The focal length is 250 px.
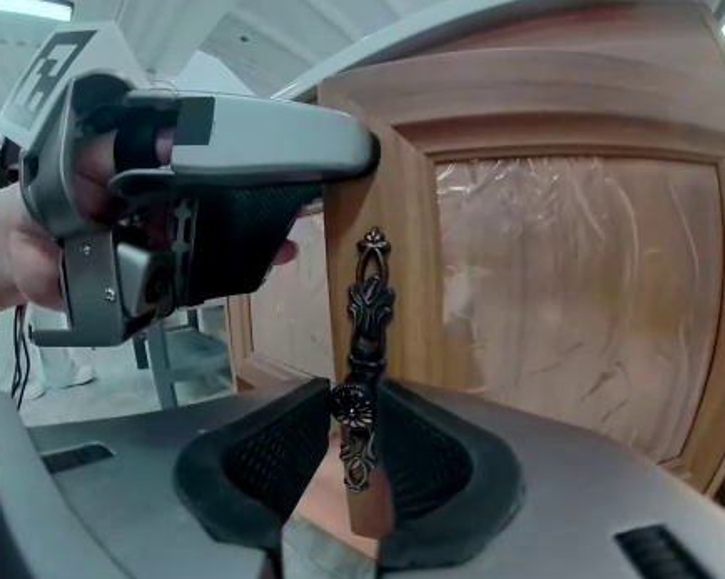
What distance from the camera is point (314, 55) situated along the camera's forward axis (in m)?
5.390

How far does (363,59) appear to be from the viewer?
6.80 inches

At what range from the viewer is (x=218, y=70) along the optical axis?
2.873 m

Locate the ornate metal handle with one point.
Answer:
[366, 297]

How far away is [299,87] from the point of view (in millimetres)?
215

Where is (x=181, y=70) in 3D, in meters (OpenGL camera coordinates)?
(-1.976, 2.321, -1.744)

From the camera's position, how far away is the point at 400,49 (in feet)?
0.515

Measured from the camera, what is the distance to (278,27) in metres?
4.092

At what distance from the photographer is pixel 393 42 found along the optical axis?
0.154 metres

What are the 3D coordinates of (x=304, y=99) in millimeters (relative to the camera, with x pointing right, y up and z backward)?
(-61, 203, -221)

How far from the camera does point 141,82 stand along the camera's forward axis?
5.739 feet

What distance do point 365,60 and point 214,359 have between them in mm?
1043
